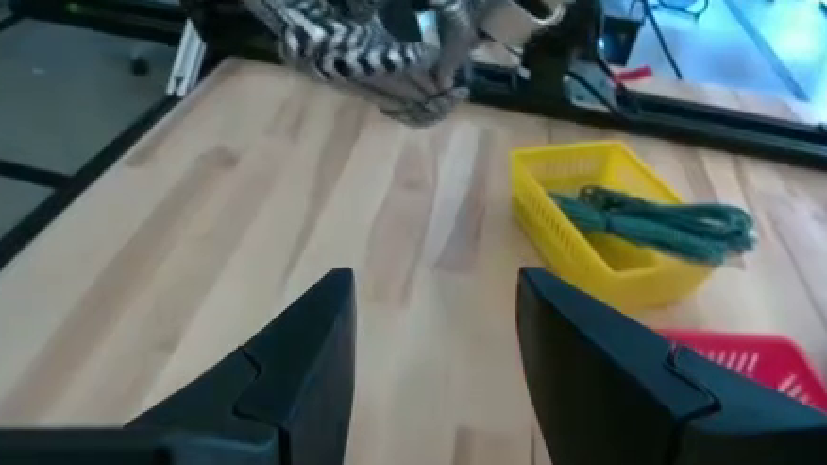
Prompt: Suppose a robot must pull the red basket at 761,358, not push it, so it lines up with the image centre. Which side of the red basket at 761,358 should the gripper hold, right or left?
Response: left

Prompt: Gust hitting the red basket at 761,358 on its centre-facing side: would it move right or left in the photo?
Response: right

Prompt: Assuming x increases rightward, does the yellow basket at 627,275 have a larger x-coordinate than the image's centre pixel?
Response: yes

